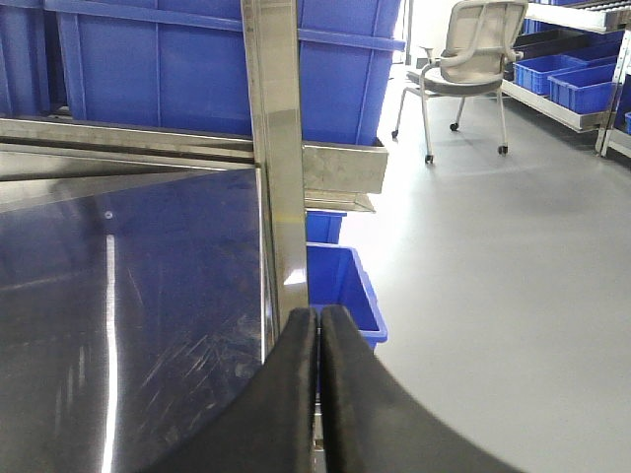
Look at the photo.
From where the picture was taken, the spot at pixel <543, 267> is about 1.87 meters away.
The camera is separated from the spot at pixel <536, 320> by 1.59 meters.
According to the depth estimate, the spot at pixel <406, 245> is 2.04 meters from the camera.
